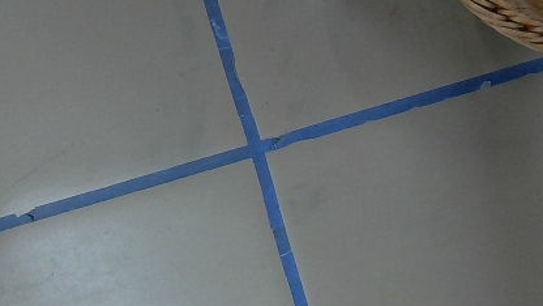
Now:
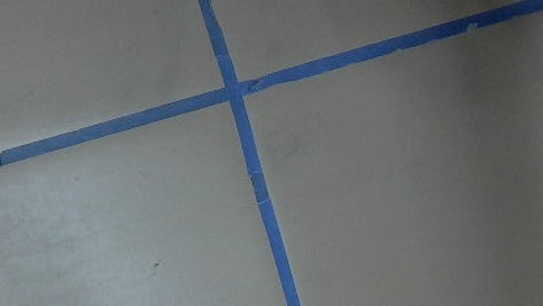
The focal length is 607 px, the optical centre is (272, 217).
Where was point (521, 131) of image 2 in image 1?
[536, 184]
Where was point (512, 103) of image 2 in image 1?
[526, 157]
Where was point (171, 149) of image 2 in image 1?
[196, 204]
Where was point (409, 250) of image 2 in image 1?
[428, 300]
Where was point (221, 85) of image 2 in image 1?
[244, 143]
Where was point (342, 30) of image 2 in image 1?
[360, 90]
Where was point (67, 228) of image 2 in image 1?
[95, 280]
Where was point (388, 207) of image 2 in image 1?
[407, 258]
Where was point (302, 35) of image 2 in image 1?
[321, 96]
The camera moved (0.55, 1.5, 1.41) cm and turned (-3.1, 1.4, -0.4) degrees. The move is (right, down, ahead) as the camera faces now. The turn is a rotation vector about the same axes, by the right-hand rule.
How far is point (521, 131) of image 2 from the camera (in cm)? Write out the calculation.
Match in image 1: (536, 184)
Lens distortion: small
Corrected for the turn = (536, 184) rotated by (3.1, -1.4, 0.4) degrees = (520, 153)
Shift in y = 153 - 131 = 22 px
Pixels from centre = 153 - 217 = -64 px
Depth = (focal length * move down - pixels from centre * move ahead) / shift = (607 * 1.5 - (-64) * 1.41) / 22 = (910.5 - (-90.24)) / 22 = 1000.74 / 22 = 45.5 cm
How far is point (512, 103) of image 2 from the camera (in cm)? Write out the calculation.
Match in image 1: (526, 157)
Lens distortion: small
Corrected for the turn = (526, 157) rotated by (3.1, -1.4, 0.4) degrees = (511, 126)
Shift in y = 126 - 103 = 23 px
Pixels from centre = 126 - 217 = -91 px
Depth = (focal length * move down - pixels from centre * move ahead) / shift = (607 * 1.5 - (-91) * 1.41) / 23 = (910.5 - (-128.31)) / 23 = 1038.81 / 23 = 45.2 cm
